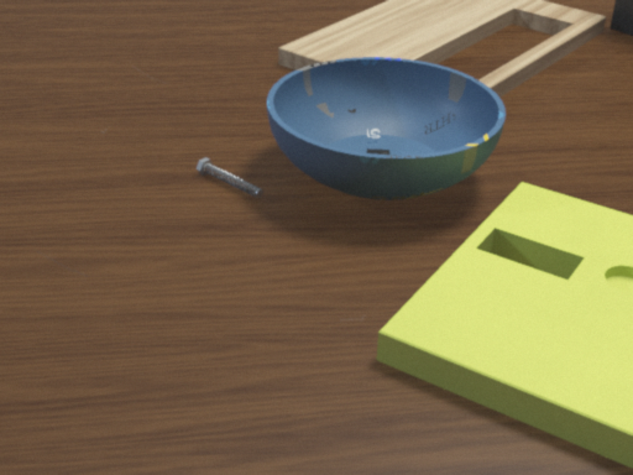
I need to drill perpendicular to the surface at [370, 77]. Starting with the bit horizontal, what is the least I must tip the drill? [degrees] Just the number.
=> 14
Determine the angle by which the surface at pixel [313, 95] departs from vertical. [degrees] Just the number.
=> 24
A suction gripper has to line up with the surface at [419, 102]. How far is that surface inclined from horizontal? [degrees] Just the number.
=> 55
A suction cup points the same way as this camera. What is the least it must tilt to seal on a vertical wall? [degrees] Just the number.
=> 33
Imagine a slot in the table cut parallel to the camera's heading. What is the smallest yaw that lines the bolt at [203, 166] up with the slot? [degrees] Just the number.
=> 49
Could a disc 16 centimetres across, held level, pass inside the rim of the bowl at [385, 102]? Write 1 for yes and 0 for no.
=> 0
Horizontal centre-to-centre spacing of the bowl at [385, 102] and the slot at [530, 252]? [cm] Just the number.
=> 9
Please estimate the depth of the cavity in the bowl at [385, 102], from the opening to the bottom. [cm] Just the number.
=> 3
